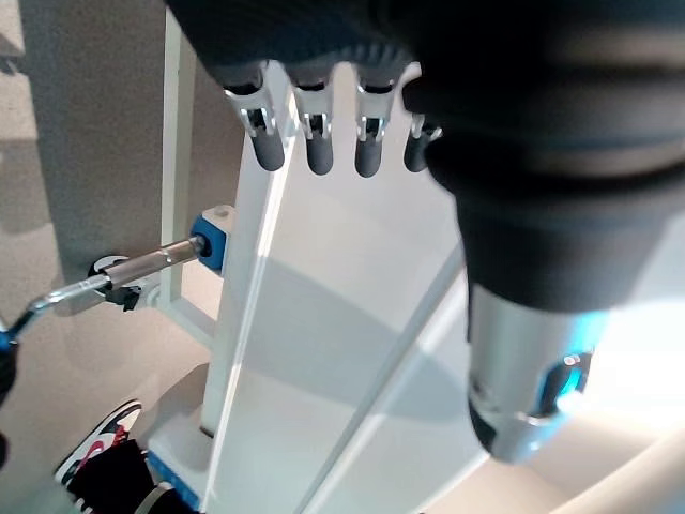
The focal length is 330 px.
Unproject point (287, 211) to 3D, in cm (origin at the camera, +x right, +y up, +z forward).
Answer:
(-4.1, 4.2, 21.9)

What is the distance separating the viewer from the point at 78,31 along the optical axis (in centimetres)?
41.3

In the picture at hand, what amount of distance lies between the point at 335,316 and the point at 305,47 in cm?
17.0

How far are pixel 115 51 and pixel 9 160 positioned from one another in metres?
0.198

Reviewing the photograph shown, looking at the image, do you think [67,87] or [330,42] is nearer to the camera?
[330,42]

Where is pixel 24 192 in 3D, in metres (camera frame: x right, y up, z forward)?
(-0.442, 0.113, 0.450)

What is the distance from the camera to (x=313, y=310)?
0.231m

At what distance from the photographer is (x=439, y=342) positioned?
186 mm

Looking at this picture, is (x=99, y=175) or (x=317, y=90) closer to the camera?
(x=317, y=90)

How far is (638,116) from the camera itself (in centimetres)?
4.2

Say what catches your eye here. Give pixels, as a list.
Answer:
- blue-and-white socket [215, 239]
- crank shaft [151, 262]

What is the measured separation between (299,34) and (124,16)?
56.6 centimetres

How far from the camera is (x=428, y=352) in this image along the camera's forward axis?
0.629 feet

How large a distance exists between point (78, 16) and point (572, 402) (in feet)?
2.014

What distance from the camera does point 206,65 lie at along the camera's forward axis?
8.3 centimetres

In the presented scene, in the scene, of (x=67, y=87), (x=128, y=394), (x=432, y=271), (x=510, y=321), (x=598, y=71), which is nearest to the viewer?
(x=598, y=71)

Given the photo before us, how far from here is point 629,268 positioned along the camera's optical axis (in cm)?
5.3

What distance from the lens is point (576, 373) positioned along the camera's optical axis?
0.209 feet
